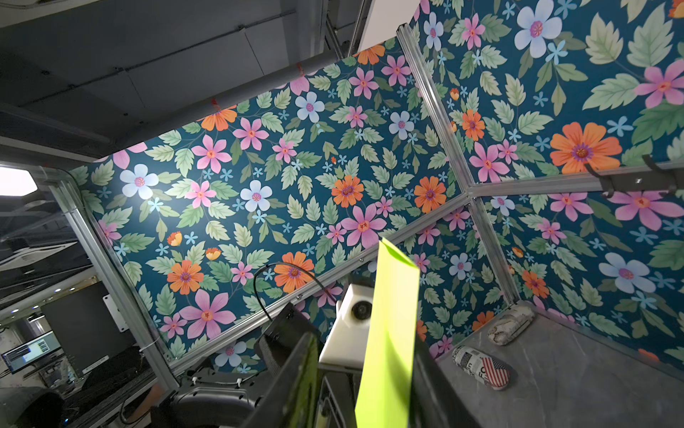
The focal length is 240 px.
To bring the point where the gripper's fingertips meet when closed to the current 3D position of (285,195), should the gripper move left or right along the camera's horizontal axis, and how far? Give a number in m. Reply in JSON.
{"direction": "left", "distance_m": 0.204}

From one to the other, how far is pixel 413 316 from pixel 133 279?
2.785ft

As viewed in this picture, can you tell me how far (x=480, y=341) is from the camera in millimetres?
756

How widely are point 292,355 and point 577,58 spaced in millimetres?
626

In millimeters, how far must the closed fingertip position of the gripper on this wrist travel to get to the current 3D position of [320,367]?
147

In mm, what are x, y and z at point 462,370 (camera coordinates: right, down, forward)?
(317, 437, 695)

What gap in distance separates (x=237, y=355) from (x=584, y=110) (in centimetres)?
100.3

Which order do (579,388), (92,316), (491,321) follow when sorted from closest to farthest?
(579,388)
(92,316)
(491,321)

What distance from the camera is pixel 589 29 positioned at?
0.400 m

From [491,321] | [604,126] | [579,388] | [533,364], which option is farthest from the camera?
[491,321]

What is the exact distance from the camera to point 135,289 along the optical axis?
64.1 centimetres

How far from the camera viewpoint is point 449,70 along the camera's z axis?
70.7 centimetres

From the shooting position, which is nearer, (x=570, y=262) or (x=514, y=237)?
(x=570, y=262)

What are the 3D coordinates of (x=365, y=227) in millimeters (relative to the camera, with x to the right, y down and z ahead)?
(41, 58, 783)

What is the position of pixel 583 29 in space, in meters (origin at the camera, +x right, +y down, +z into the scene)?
(0.392, -0.286, 0.407)

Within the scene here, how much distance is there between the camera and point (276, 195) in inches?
28.37

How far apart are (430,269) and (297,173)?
540 mm

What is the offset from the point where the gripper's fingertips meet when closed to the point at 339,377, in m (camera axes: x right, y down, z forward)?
(-0.013, 0.086, 0.112)

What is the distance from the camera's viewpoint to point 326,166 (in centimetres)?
74.9

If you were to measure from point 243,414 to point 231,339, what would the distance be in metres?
0.374

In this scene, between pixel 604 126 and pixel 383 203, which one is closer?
pixel 604 126

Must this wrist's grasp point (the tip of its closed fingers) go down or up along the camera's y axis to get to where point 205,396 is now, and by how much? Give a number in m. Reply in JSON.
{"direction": "down", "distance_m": 0.216}

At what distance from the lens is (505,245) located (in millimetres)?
809

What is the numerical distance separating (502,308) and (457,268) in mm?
238

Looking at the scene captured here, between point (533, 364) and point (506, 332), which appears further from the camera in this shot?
point (506, 332)

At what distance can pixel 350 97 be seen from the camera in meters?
0.757

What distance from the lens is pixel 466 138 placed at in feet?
2.496
